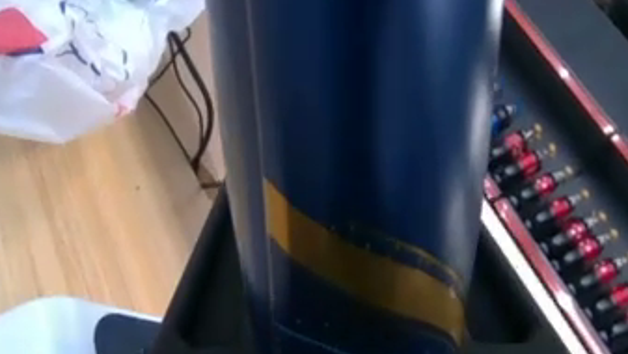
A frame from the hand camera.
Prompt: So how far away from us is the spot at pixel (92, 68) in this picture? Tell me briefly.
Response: 25.4 cm from the camera.

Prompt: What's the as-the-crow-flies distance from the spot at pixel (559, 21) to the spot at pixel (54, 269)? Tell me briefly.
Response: I'd say 222.7 cm.

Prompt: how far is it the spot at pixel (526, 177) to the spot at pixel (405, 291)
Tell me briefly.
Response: Straight line: 193.9 cm.

